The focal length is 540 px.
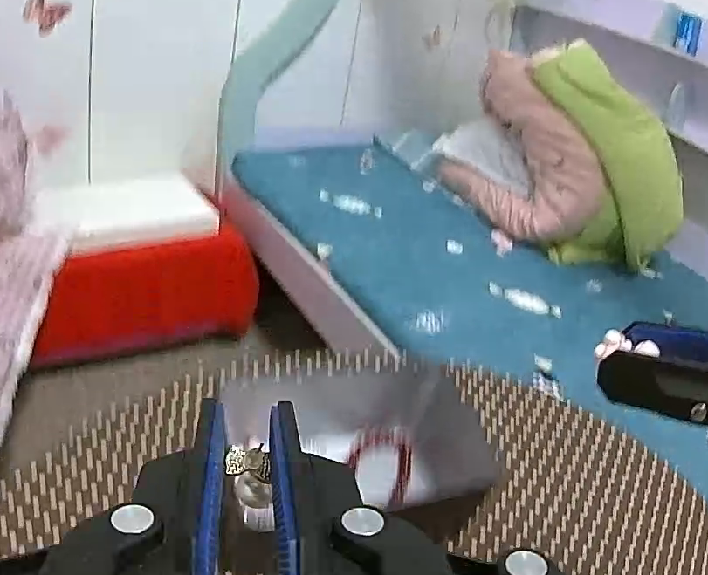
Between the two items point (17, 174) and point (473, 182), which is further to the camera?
point (473, 182)

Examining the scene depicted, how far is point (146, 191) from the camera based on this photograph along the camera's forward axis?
1.33 m

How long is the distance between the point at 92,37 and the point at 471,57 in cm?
132.0

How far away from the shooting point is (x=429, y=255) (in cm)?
122.9

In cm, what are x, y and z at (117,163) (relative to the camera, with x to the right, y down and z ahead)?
(-64.5, -34.9, 135.5)

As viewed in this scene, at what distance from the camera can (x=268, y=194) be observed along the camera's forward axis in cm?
136.2

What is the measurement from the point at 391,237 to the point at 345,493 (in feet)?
3.90

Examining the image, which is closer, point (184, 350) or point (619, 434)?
point (619, 434)

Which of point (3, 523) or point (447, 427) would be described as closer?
point (3, 523)

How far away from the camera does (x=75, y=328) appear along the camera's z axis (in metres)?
1.15

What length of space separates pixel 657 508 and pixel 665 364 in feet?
0.94

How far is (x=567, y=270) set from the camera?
1325 millimetres

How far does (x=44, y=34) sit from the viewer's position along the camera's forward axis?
3.456 feet

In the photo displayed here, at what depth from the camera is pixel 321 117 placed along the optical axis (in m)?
1.64

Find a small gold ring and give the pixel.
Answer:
[245,463]

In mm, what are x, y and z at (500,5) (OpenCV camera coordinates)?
(603, -1046, 1788)

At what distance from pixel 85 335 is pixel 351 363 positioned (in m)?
0.98

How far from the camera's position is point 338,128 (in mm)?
1691
